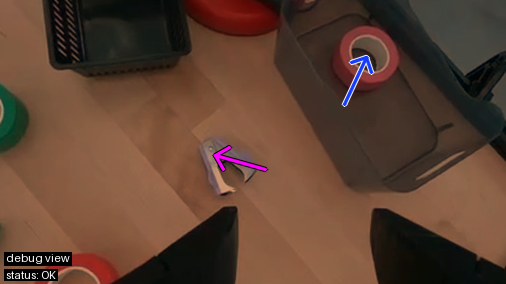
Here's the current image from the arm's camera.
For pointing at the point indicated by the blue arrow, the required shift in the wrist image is up.
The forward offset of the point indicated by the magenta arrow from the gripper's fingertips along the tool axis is 0.24 meters.
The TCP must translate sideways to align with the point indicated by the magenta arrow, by 0.06 meters to the left.
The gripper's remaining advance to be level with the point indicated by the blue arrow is 0.33 meters.
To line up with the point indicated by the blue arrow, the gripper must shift right.
